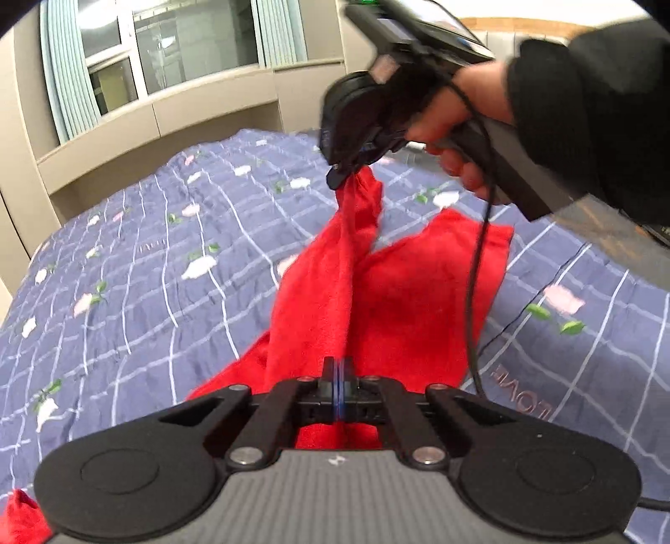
<question>Quick check: how far is the bed at pixel (147, 251) from the spot at pixel (377, 293), in cm? Just the number.</question>
<answer>41.3</answer>
<question>Determine whether the bed at pixel (147, 251) is located at a distance greater than 70 centimeters from the camera. Yes or no?</question>
<answer>No</answer>
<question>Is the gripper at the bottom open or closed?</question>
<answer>The gripper at the bottom looks closed, with its jaws together in the middle.</answer>
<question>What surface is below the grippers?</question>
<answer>It is a blue quilted cover with white lines and a flower pattern, spread over what looks like a bed.</answer>
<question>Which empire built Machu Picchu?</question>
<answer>The Inca Empire</answer>
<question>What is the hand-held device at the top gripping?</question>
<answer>It is gripping a piece of red fabric.</answer>
